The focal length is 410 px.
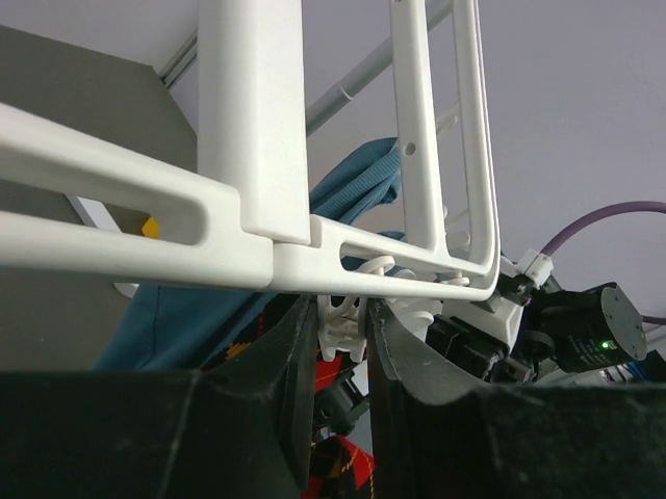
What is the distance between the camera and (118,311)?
1.779ft

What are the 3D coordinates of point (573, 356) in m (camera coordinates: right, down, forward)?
(0.177, 0.080, 0.303)

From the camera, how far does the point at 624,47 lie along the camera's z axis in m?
0.648

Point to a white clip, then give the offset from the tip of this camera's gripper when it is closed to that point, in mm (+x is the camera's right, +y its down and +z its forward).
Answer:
(341, 320), offset (0, 6, -7)

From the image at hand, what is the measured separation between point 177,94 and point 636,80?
35.42 inches

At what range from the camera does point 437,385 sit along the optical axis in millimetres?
71

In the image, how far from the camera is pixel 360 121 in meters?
0.822

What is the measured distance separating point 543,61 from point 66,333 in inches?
32.33

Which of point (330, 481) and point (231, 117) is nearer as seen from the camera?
point (231, 117)

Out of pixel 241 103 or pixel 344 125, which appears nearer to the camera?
pixel 241 103

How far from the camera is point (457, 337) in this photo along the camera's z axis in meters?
0.296

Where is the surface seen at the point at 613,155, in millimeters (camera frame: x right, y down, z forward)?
(469, -162, 686)

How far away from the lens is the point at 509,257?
30.53 inches

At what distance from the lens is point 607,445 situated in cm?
3.1

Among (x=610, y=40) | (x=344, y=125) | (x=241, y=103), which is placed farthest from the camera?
(x=344, y=125)

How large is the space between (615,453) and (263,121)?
3.59 inches

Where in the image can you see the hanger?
[261, 261]

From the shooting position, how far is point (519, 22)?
2.251 ft

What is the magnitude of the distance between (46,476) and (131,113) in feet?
2.890
